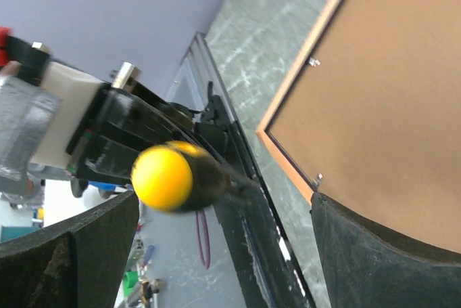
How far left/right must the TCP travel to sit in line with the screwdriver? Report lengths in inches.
Left 0.5 inches
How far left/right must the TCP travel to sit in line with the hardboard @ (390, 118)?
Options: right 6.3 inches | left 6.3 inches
right 6.3 inches
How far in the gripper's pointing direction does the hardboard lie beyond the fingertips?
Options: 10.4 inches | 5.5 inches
5.5 inches
